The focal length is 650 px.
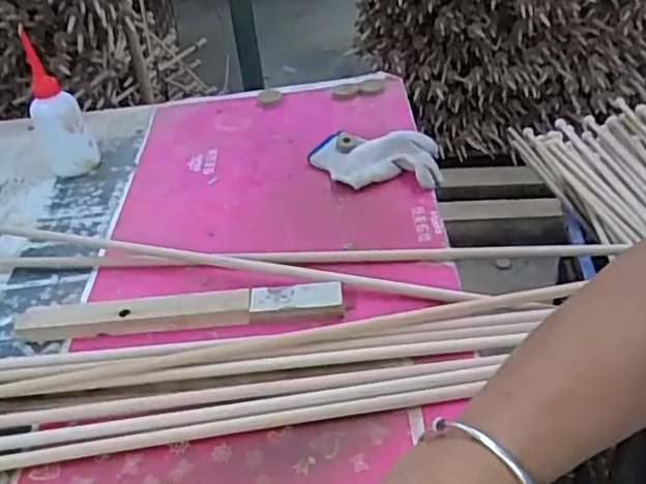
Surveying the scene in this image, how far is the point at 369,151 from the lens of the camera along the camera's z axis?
723 millimetres

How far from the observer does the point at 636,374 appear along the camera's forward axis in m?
0.296

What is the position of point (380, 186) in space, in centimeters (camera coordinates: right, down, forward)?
(6.3, -6.1, 71.6)

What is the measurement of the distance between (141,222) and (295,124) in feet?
0.801

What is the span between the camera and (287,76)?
2.578 m

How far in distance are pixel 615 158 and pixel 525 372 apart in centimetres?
87.7

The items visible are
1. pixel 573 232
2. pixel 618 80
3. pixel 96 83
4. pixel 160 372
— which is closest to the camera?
pixel 160 372

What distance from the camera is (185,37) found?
2688 mm

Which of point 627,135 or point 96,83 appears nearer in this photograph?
point 627,135

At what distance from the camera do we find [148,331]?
57.5cm

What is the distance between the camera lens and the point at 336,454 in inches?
18.11

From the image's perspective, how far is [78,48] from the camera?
4.348 feet

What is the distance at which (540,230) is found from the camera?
61.49 inches

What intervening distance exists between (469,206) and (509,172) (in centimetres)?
17.0

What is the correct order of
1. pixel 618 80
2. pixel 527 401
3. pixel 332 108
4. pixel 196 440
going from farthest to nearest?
pixel 618 80 → pixel 332 108 → pixel 196 440 → pixel 527 401

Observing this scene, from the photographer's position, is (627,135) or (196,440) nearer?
(196,440)

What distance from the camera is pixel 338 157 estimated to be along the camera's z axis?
75.0 centimetres

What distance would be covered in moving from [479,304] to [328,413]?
0.154 metres

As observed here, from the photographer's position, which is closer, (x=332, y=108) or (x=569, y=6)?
(x=332, y=108)

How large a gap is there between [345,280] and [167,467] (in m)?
0.218

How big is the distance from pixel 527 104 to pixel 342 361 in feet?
4.361

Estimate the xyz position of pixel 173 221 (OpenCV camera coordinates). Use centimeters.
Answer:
(-16.7, -2.3, 72.8)

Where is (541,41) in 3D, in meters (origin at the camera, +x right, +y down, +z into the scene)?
(0.535, -0.490, 1.593)
